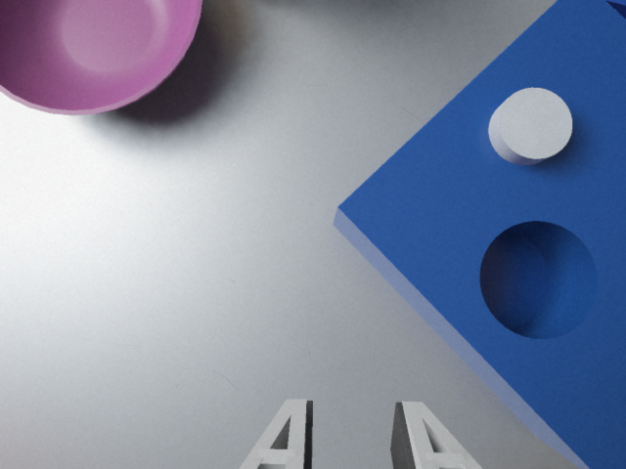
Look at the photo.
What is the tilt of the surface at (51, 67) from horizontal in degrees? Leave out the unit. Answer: 33
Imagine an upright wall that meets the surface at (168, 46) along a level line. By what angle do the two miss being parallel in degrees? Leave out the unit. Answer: 55
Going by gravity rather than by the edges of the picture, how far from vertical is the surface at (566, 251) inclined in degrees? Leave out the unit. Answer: 0
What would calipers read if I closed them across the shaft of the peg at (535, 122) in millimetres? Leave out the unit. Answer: 33
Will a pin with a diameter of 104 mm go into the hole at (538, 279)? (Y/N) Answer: N
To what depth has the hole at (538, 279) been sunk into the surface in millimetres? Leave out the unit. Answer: 44
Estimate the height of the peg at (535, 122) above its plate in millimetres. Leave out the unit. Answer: 12
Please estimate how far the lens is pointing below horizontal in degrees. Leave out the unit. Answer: 85
